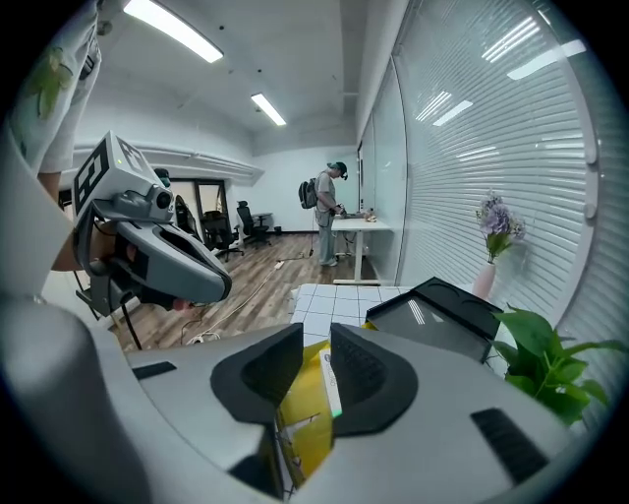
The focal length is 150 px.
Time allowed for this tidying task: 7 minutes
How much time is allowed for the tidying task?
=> 7 minutes
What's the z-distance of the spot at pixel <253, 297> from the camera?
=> About 167 cm.
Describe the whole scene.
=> This is a wide view of a bright room with white walls, ceiling lights and blinds behind glass along one side. Gripper jaws are at the bottom of the view, and another handheld device is on the left. Further back, a person stands at a white desk, and there are dark office chairs across the room.
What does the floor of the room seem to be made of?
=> The floor seems to be made of wood or wood-look planks.
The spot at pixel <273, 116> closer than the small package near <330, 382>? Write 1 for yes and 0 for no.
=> 0
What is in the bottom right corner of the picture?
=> It is a plant with broad green leaves.
